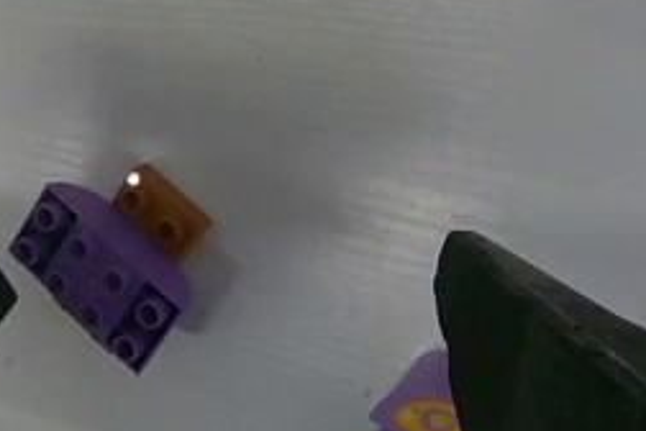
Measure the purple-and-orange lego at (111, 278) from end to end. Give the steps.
Real size ≈ 6.1 cm
Endpoints: (34, 209), (168, 329)
Size in the image = √((168 - 34)² + (329 - 209)²) = 180 px
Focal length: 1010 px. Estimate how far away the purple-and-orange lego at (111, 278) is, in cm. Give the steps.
Distance = focal length · real size / size in the image = 1010 · 6.1 / 180 = 34.2 cm
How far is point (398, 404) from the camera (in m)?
0.294
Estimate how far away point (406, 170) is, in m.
0.307
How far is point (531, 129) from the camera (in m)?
0.288
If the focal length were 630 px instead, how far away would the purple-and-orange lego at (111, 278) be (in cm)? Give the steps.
Distance = focal length · real size / size in the image = 630 · 6.1 / 180 = 21.4 cm
